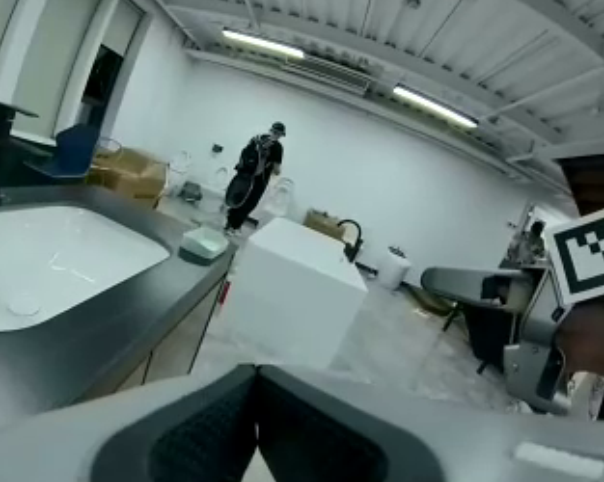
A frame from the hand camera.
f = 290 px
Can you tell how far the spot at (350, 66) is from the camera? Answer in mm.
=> Roughly 3894 millimetres.
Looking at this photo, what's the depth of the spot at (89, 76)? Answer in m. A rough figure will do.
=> 2.79 metres or so.
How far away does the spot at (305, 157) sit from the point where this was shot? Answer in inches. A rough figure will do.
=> It's roughly 183 inches from the lens.
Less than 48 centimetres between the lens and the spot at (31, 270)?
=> Yes
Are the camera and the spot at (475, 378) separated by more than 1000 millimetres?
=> Yes
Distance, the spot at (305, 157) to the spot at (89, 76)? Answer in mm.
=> Roughly 3413 millimetres in a straight line.
